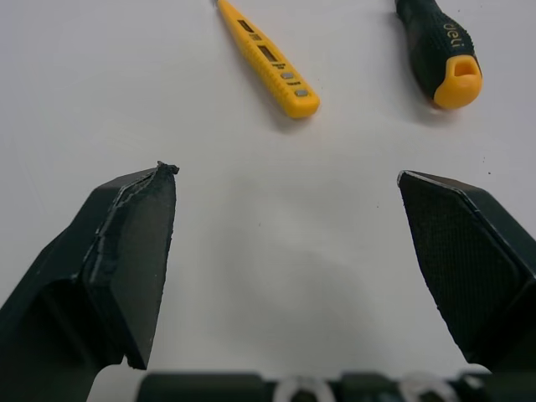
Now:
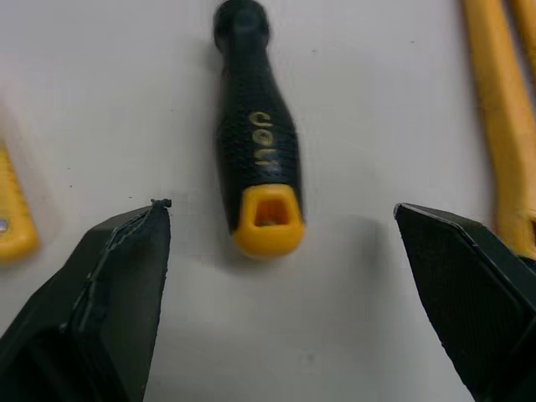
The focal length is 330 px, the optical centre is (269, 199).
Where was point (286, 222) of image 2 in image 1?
moved
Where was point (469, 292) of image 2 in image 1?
on the gripper
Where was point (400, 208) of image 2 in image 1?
on the gripper
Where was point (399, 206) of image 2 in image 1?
on the gripper
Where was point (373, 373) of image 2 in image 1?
out of view
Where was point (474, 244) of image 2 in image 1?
on the gripper
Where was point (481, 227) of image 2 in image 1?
on the gripper
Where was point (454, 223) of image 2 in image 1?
on the gripper
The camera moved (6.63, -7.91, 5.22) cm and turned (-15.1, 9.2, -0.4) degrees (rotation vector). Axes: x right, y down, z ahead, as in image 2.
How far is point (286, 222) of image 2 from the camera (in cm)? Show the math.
Match in image 1: it moved, so can't triangulate
Depth ≈ 9.4 cm
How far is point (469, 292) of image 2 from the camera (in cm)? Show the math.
Match in image 1: it moves with the camera, so can't triangulate
Depth ≈ 6.7 cm
